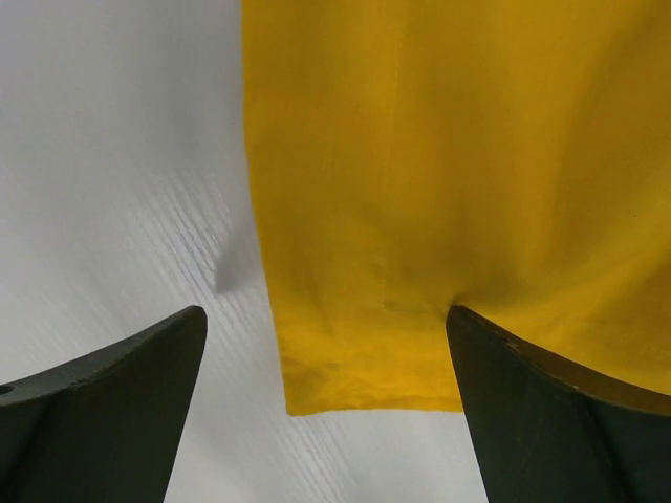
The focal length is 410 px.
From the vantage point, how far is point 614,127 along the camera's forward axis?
11.6 centimetres

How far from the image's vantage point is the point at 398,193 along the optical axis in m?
0.129

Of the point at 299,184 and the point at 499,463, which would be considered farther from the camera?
the point at 299,184

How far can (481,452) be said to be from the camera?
0.375ft

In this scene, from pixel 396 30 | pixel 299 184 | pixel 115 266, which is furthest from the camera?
pixel 115 266

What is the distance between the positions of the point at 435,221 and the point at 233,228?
0.221 ft

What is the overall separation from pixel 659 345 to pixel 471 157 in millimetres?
100

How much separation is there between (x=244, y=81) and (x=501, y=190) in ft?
0.272

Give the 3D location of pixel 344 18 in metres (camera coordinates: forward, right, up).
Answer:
(0.107, 0.002, 0.062)

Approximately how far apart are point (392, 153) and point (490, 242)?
0.043 m

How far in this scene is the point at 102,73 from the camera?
0.118 meters

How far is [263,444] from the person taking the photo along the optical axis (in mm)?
194

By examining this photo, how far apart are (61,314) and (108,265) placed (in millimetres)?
36

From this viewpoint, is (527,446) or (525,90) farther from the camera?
(525,90)

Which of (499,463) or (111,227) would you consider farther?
(111,227)

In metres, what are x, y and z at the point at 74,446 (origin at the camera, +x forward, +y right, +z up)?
(0.072, -0.046, -0.034)

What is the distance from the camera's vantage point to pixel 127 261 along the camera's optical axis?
0.149m

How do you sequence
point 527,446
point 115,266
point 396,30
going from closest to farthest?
point 527,446, point 396,30, point 115,266

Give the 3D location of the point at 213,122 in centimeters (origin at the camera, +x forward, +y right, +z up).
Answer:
(12.2, -3.6, 4.0)

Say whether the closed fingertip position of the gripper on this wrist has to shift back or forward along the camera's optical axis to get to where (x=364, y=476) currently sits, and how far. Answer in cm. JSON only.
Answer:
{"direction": "forward", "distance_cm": 5.1}

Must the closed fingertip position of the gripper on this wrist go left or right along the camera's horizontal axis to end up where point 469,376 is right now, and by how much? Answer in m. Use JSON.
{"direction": "right", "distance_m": 0.044}

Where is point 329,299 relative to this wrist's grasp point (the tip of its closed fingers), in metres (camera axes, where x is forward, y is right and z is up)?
(0.000, 0.002, 0.004)

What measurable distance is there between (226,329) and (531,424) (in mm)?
113

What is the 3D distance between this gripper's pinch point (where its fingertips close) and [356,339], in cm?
1.9

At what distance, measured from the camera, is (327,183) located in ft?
0.424

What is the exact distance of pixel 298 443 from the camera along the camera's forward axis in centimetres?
19.2

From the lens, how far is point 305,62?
11.3cm
